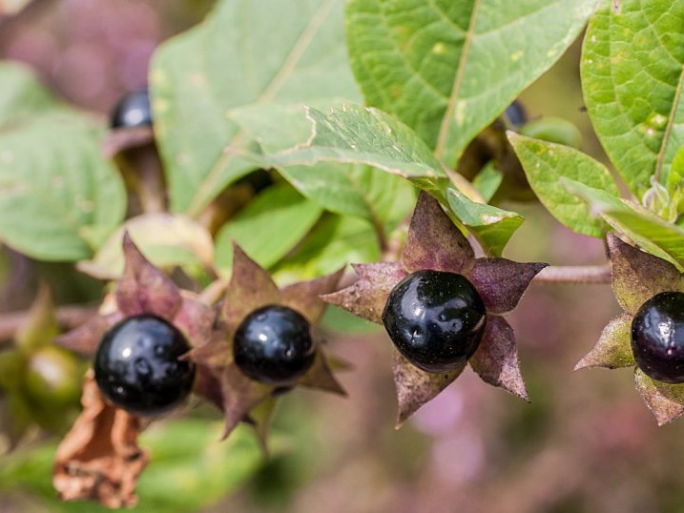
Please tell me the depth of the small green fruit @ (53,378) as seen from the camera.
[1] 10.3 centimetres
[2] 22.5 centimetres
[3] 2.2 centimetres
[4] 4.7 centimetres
[2] 22.5 centimetres
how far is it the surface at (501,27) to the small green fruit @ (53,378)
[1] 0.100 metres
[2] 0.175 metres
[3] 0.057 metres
[1] 0.100 metres
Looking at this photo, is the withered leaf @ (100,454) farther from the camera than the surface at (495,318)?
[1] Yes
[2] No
[1] Yes
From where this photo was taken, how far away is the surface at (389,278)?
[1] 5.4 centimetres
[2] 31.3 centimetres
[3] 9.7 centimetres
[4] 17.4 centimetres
[4] 17.4 centimetres
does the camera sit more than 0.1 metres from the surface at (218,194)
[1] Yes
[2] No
[1] Yes
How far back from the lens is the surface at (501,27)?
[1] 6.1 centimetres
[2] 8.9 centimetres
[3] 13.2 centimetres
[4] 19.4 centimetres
[4] 19.4 centimetres
